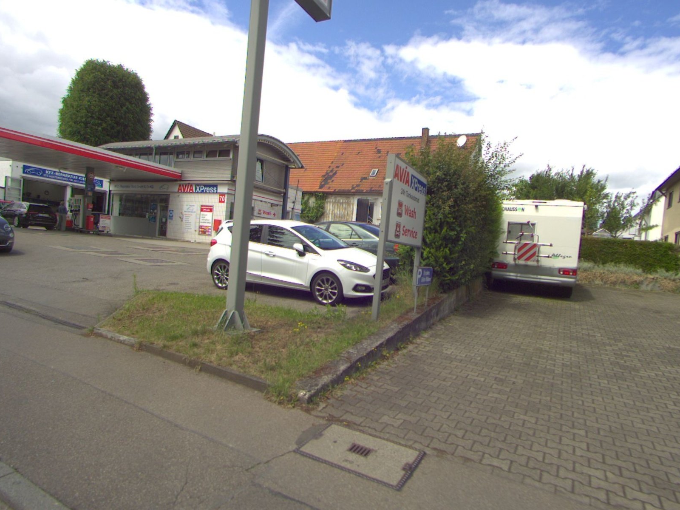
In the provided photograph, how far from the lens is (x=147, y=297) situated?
7191 mm

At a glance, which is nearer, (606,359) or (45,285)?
(606,359)

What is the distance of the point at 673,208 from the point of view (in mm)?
30029

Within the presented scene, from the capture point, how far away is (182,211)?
2722 centimetres

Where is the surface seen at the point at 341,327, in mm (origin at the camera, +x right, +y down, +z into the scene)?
(24, 997, 5942)

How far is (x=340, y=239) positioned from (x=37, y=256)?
352 inches

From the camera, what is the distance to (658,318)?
961 centimetres

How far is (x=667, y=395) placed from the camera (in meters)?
4.77

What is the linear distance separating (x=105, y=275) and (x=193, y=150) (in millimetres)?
18831

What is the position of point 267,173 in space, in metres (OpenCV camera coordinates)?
(-4.78, -5.16, 27.94)

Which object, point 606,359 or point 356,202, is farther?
point 356,202

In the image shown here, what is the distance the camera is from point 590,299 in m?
12.1

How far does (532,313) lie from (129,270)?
985 cm

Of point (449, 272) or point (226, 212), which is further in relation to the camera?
point (226, 212)

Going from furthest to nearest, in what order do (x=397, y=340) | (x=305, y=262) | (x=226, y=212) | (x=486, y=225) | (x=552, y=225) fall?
(x=226, y=212)
(x=552, y=225)
(x=486, y=225)
(x=305, y=262)
(x=397, y=340)

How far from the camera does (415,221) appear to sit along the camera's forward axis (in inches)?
290

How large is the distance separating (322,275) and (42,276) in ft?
21.1

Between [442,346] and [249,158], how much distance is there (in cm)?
371

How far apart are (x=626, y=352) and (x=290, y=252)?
5943 millimetres

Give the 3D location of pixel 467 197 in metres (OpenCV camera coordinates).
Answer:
(2.53, -1.09, 8.32)

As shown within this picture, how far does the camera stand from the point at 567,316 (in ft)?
30.4

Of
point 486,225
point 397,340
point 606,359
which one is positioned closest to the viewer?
point 397,340

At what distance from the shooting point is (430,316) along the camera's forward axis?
716 centimetres
